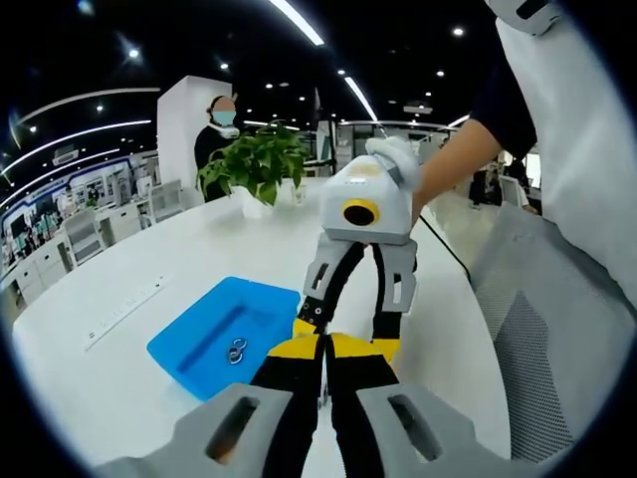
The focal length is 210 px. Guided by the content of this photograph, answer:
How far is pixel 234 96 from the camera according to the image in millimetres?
3076

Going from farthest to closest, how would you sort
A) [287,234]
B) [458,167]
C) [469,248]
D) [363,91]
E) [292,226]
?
1. [363,91]
2. [469,248]
3. [292,226]
4. [287,234]
5. [458,167]

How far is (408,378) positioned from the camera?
0.569 feet

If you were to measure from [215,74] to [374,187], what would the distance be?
13.432ft

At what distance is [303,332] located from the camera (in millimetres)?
167

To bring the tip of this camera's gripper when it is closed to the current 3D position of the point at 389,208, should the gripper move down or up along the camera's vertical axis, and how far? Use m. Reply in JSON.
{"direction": "up", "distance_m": 0.080}

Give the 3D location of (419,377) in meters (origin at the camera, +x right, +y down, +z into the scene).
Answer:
(0.103, 0.148, 0.171)

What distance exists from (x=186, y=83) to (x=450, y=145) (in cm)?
365.6

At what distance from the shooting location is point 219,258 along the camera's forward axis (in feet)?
1.466

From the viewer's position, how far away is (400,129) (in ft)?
16.511

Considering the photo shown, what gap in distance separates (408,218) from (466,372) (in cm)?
19.2

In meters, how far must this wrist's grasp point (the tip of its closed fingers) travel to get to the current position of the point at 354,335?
0.147

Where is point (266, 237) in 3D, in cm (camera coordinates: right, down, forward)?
(-15.4, -0.6, 55.8)

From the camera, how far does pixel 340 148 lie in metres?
5.441

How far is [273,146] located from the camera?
0.591 m

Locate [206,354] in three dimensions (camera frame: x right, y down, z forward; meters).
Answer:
(-0.145, 0.142, 0.203)

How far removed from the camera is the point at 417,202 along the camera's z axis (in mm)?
222

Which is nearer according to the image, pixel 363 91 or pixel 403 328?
pixel 403 328

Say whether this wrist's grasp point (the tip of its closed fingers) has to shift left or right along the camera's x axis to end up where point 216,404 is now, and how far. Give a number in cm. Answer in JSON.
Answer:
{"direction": "left", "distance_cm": 3.6}

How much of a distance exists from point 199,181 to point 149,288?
1.339ft

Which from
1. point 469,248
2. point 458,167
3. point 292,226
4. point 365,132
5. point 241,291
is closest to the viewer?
point 458,167

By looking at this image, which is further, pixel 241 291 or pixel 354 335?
pixel 241 291

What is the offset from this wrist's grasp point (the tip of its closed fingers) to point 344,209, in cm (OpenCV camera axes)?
(1.2, -8.0, 3.4)

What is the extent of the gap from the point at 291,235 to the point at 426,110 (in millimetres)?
6155

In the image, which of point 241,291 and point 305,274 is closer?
point 241,291

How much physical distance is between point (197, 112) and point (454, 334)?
3707mm

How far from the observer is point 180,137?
2374 millimetres
